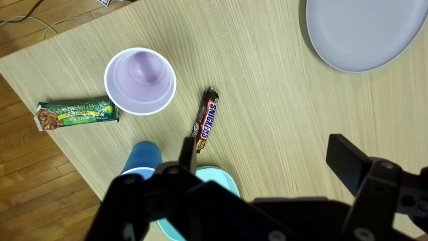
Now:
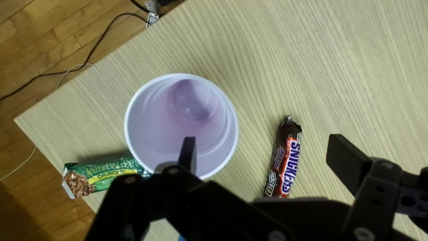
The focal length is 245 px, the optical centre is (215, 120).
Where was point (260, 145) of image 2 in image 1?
[191, 105]
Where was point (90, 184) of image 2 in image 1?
[59, 119]
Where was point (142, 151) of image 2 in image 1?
[113, 93]
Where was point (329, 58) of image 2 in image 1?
[240, 52]
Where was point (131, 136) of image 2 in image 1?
[108, 82]
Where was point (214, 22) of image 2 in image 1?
[167, 14]
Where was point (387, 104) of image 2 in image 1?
[272, 88]
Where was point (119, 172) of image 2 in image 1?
[85, 113]
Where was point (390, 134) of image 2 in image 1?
[272, 106]
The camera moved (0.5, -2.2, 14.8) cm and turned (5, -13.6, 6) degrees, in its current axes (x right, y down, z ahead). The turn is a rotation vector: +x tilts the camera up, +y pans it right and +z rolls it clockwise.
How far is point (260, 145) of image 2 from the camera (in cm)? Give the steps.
Same point in image 1: (191, 105)
Lens distortion: small
Corrected for the turn = (191, 105) rotated by (-5, 13.6, -6) degrees = (249, 126)
Disparity in y = 126 - 145 = -19 px
Pixels from centre = 126 - 120 = 6 px
Depth = (focal length · move down - pixels from centre · move ahead) / disparity = (245 · (-2.2) - 6 · 14.8) / (-19) = (-539 - 88.8) / (-19) = -627.8 / (-19) = 33.0 cm
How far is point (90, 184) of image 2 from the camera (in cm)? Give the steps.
Same point in image 1: (59, 119)
Lens distortion: small
Corrected for the turn = (59, 119) rotated by (-5, 13.6, -6) degrees = (132, 151)
Disparity in x = 132 - 90 = 42 px
Pixels from centre = 132 - 215 = -83 px
Depth = (focal length · move right - pixels from centre · move ahead) / disparity = (245 · 0.5 - (-83) · 14.8) / 42 = (122.5 - (-1228.4)) / 42 = 1350.9 / 42 = 32.2 cm
